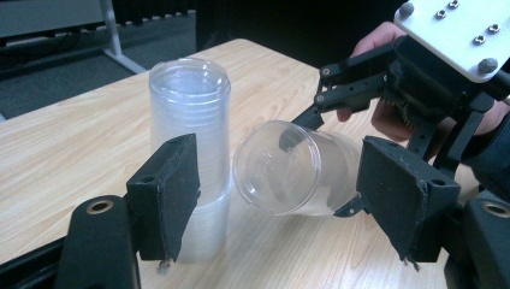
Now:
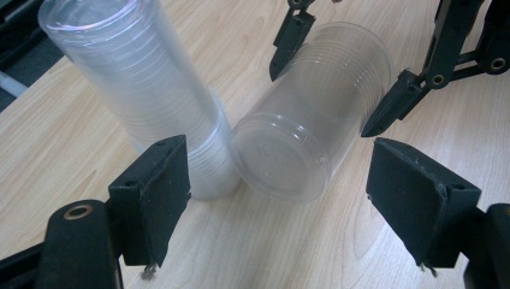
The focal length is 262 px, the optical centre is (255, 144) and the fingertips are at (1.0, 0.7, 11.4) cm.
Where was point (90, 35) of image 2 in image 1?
[179, 98]
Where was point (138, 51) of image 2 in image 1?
[202, 119]
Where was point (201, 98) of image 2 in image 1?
[223, 168]
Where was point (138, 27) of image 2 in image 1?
[211, 105]
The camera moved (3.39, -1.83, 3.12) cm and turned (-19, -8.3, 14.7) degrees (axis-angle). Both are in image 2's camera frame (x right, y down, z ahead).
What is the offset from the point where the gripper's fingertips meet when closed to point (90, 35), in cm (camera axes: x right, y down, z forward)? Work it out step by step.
In image 1: (179, 98)
Lens distortion: small
With the camera's turn undone = (179, 98) rotated by (19, 8.3, -14.7) degrees = (191, 22)
Shift in x = 191 − 90 = 101 px
Pixels from centre = 191 − 255 = -64 px
Depth = (focal length × move right − pixels from centre × move ahead) ÷ shift = (262 × 3.39 − (-64) × 3.12) ÷ 101 = (888.18 − (-199.68)) ÷ 101 = 1087.86 ÷ 101 = 10.8 cm
Right of the camera = (x − centre x) × depth ÷ focal length = (90 − 255) × 10.8 ÷ 262 = -6.8 cm
Down from the camera = (y − centre y) × depth ÷ focal length = (35 − 144) × 10.8 ÷ 262 = -4.5 cm
Offset = (right, down, depth) − fingertips = (-6.8, -4.5, 10.8) − (1.0, 0.7, 11.4) = (-7.8, -5.2, -0.6) cm
Between the fingers? no
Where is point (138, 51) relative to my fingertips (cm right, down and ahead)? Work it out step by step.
In image 1: (202, 119)
Lens distortion: small
With the camera's turn undone = (202, 119) rotated by (19, 8.3, -14.7) degrees = (221, 38)
Shift in x = 221 − 138 = 83 px
Pixels from centre = 221 − 255 = -34 px
Depth = (focal length × move right − pixels from centre × move ahead) ÷ shift = (262 × 3.39 − (-34) × 3.12) ÷ 83 = (888.18 − (-106.08)) ÷ 83 = 994.26 ÷ 83 = 12.0 cm
Right of the camera = (x − centre x) × depth ÷ focal length = (138 − 255) × 12.0 ÷ 262 = -5.4 cm
Down from the camera = (y − centre y) × depth ÷ focal length = (51 − 144) × 12.0 ÷ 262 = -4.3 cm
Offset = (right, down, depth) − fingertips = (-5.4, -4.3, 12.0) − (1.0, 0.7, 11.4) = (-6.4, -5.0, 0.6) cm
Between the fingers? no
